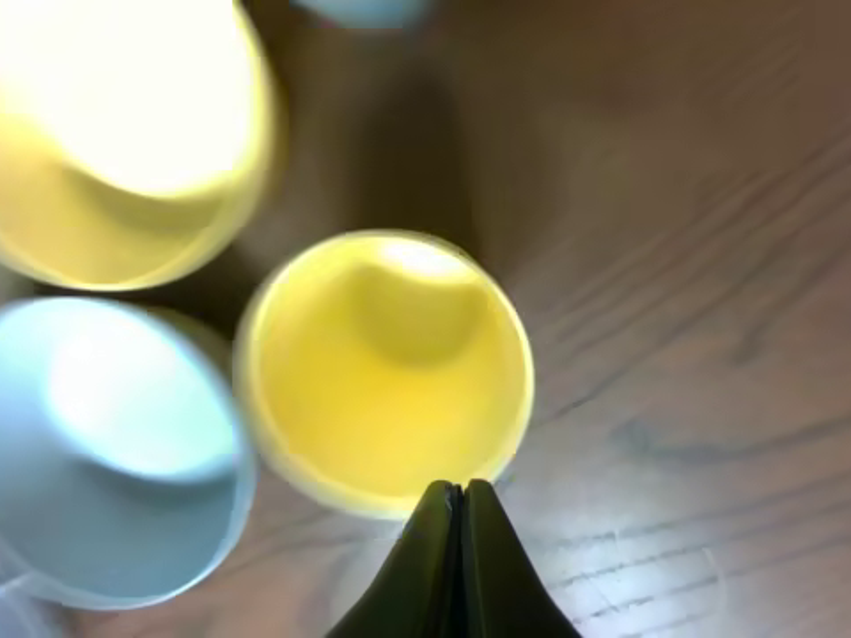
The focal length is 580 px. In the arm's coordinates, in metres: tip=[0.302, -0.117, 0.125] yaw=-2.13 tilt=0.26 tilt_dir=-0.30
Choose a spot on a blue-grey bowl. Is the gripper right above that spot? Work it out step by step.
Blue-grey bowl: at (78, 445)
Where the gripper would land: (478, 350)
Offset right in the picture ≈ -0.179 m
Offset up in the picture ≈ -0.052 m
Picture right, in the arm's axes = (cos(yaw), sin(yaw)) = (cos(-2.13), sin(-2.13)) = (-0.531, -0.848)
Picture up, in the arm's axes = (-sin(yaw), cos(yaw)) = (0.848, -0.531)
Move = offset right × picture right + offset up × picture up = -0.179 × (-0.531, -0.848) + (-0.052) × (0.848, -0.531) = (0.051, 0.179) m
New position = tip + move = (0.302, -0.117) + (0.051, 0.179) = (0.353, 0.062) m
Length of the move = √(0.051² + 0.179²) = 0.186 m
Lined up (within 0.02 m)? 0.186 ≥ 0.02, so no
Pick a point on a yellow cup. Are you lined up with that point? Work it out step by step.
Yellow cup: at (380, 362)
Where the gripper would land: (478, 350)
Offset right in the picture ≈ -0.038 m
Offset up in the picture ≈ -0.006 m
Picture right, in the arm's axes = (cos(yaw), sin(yaw)) = (cos(-2.13), sin(-2.13)) = (-0.531, -0.848)
Picture up, in the arm's axes = (-sin(yaw), cos(yaw)) = (0.848, -0.531)
Move = offset right × picture right + offset up × picture up = -0.038 × (-0.531, -0.848) + (-0.006) × (0.848, -0.531) = (0.015, 0.035) m
New position = tip + move = (0.302, -0.117) + (0.015, 0.035) = (0.317, -0.082) m
Length of the move = √(0.015² + 0.035²) = 0.038 m
Lined up (within 0.02 m)? 0.038 ≥ 0.02, so no
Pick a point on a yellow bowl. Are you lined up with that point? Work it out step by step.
Yellow bowl: at (89, 142)
Where the gripper would land: (478, 350)
Offset right in the picture ≈ -0.158 m
Offset up in the picture ≈ 0.079 m
Picture right, in the arm's axes = (cos(yaw), sin(yaw)) = (cos(-2.13), sin(-2.13)) = (-0.531, -0.848)
Picture up, in the arm's axes = (-sin(yaw), cos(yaw)) = (0.848, -0.531)
Move = offset right × picture right + offset up × picture up = -0.158 × (-0.531, -0.848) + 0.079 × (0.848, -0.531) = (0.151, 0.092) m
New position = tip + move = (0.302, -0.117) + (0.151, 0.092) = (0.453, -0.025) m
Length of the move = √(0.151² + 0.092²) = 0.177 m
Lined up (within 0.02 m)? 0.177 ≥ 0.02, so no
